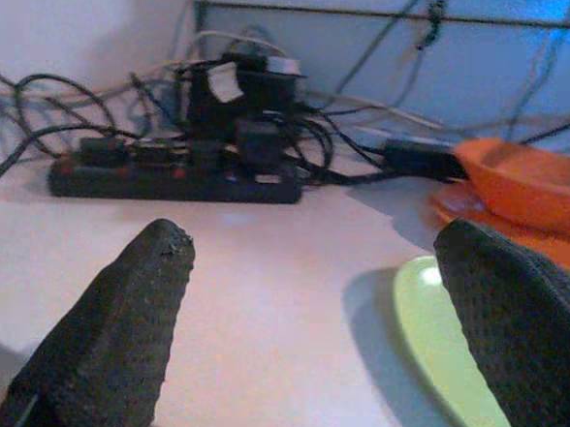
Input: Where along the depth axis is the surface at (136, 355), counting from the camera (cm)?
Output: 6.9 cm
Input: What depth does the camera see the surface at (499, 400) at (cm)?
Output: 7.5 cm
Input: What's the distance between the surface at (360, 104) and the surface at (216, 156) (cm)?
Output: 29.4 cm
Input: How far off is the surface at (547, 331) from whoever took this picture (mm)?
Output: 63 mm
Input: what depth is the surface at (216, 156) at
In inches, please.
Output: 15.9 in
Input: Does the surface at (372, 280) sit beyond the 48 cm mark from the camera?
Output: No
